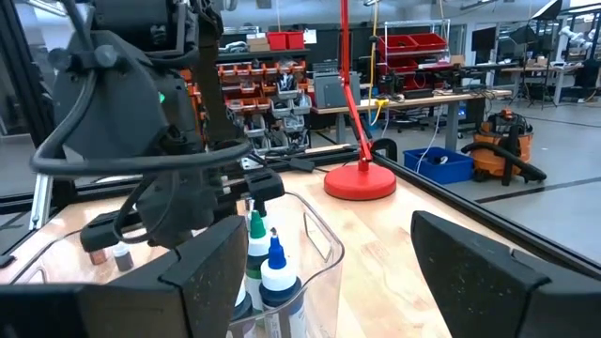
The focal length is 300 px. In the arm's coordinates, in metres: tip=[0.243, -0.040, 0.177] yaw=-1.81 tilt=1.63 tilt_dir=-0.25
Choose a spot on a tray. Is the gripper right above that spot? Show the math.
Tray: at (310, 230)
Spot straight below the gripper: below the picture
Error right in the picture ≈ -0.011 m
Error up in the picture ≈ 0.329 m
Picture right, in the arm's axes = (cos(yaw), sin(yaw)) = (cos(-1.81), sin(-1.81)) = (-0.237, -0.972)
Picture up, in the arm's axes = (-sin(yaw), cos(yaw)) = (0.972, -0.237)
Move = error right × picture right + error up × picture up = -0.011 × (-0.237, -0.972) + 0.329 × (0.972, -0.237) = (0.322, -0.067) m
Goal = tip + move = (0.243, -0.040) + (0.322, -0.067) = (0.565, -0.107) m
Length of the move = √(0.322² + (-0.067)²) = 0.329 m
Lined up (within 0.02 m)? 0.329 ≥ 0.02, so no
